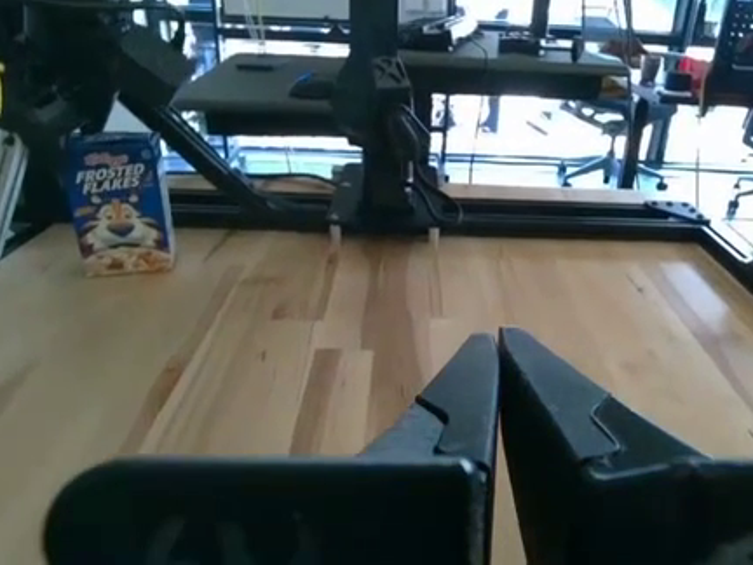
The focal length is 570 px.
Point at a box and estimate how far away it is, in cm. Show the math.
Pixel: (115, 187)
Edges: (109, 132), (126, 272)
Apparent size = sqrt((126 - 109)**2 + (272 - 132)**2) = 141 px
Real size ~ 12.8 cm
Distance from the camera = focal length * real size / apparent size = 570 * 12.8 / 141 = 51.7 cm
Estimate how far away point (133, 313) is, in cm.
46.8
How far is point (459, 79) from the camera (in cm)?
104.7
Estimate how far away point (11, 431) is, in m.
0.34
